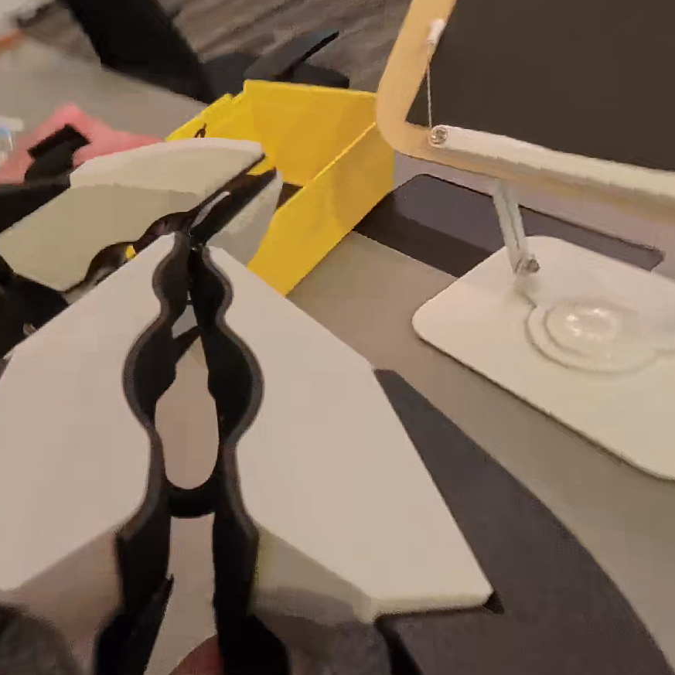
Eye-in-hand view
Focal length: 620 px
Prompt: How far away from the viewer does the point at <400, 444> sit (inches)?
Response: about 3.4 inches

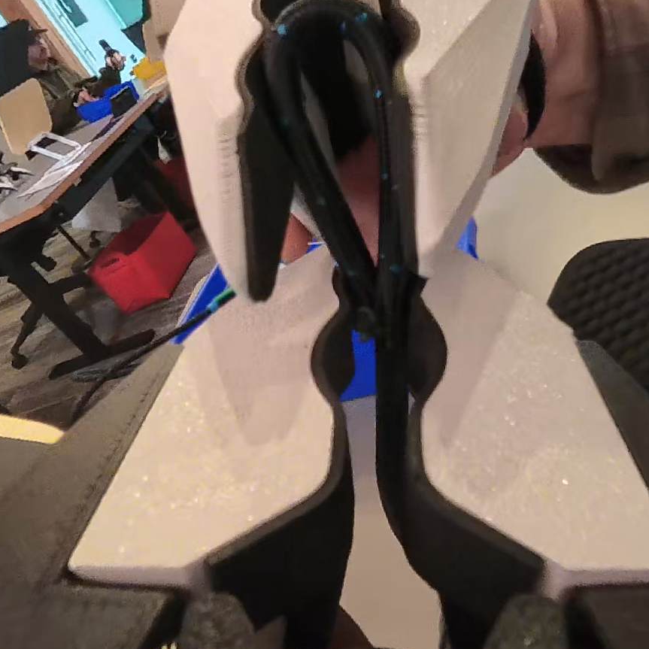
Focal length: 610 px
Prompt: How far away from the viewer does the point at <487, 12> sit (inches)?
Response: about 3.6 inches

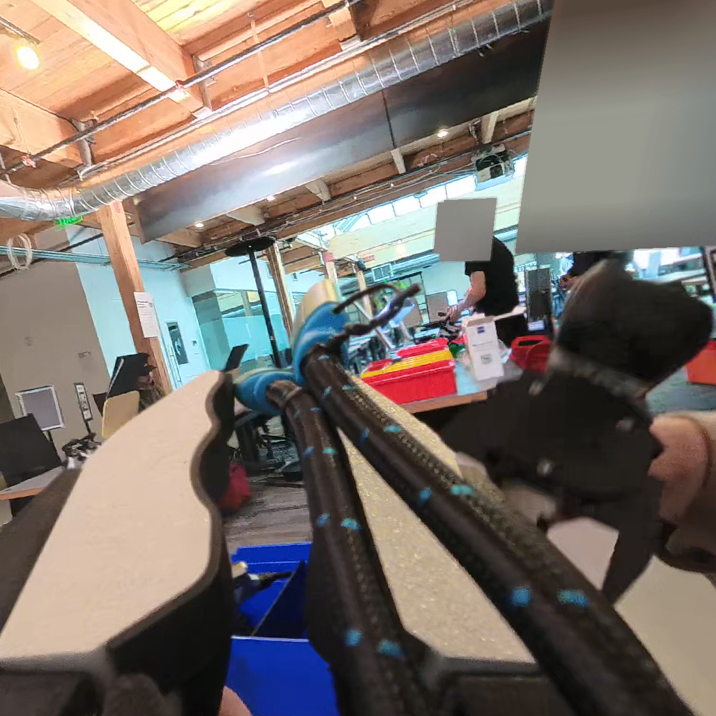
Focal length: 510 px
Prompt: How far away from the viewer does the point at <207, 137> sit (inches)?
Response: about 156.1 inches

